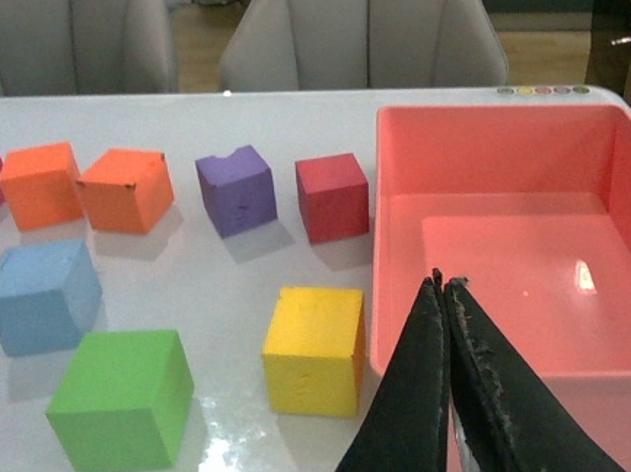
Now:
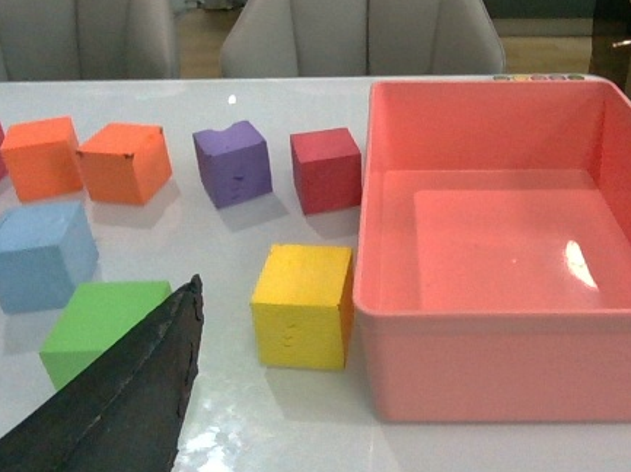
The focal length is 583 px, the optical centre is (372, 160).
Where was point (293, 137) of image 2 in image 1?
[298, 164]
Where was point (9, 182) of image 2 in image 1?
[7, 211]
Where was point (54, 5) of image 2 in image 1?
[49, 14]
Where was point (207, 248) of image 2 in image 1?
[212, 282]
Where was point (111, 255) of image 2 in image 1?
[115, 290]
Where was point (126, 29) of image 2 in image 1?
[122, 39]
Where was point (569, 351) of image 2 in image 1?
[590, 410]
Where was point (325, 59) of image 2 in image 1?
[325, 67]
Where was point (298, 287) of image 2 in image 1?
[310, 337]
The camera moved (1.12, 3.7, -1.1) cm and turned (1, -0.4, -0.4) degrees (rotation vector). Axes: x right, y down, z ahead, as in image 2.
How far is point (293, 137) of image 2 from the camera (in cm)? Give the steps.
Same point in image 1: (298, 164)
Lens distortion: small
Corrected for the turn = (298, 164) rotated by (-1, 0.4, 0.4) degrees = (302, 174)
Disparity in y = 174 − 137 = 37 px
Pixels from centre = 174 − 160 = 14 px
Depth = (focal length × move down − pixels from centre × move ahead) ÷ disparity = (583 × 3.7 − 14 × (-1.1)) ÷ 37 = (2157.1 − (-15.4)) ÷ 37 = 2172.5 ÷ 37 = 58.7 cm
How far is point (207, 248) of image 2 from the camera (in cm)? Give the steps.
Same point in image 1: (212, 282)
Lens distortion: small
Corrected for the turn = (212, 282) rotated by (-1, 0.4, 0.4) degrees = (215, 291)
Disparity in y = 291 − 248 = 43 px
Pixels from centre = 291 − 160 = 131 px
Depth = (focal length × move down − pixels from centre × move ahead) ÷ disparity = (583 × 3.7 − 131 × (-1.1)) ÷ 43 = (2157.1 − (-144.1)) ÷ 43 = 2301.2 ÷ 43 = 53.5 cm
